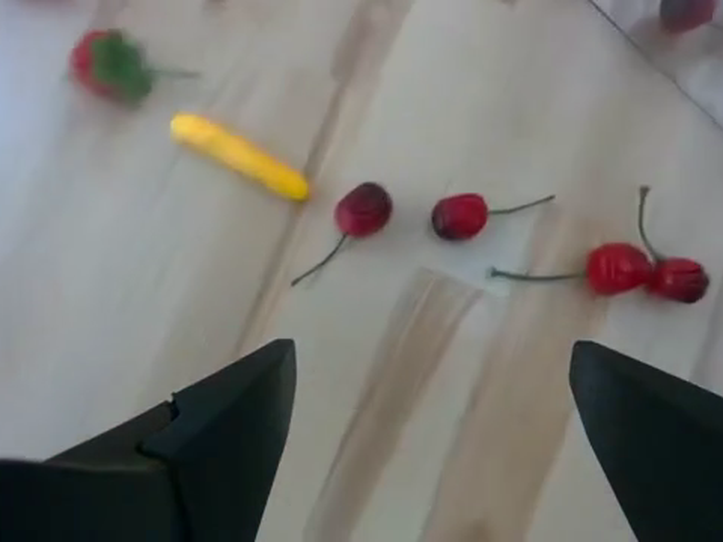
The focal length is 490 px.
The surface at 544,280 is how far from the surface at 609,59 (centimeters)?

11 cm

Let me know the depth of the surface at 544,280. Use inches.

8 in

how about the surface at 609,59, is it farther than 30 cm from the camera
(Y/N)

N

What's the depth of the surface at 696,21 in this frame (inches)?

8 in

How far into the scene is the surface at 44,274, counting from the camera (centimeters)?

22 cm

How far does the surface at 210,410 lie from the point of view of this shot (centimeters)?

7 cm

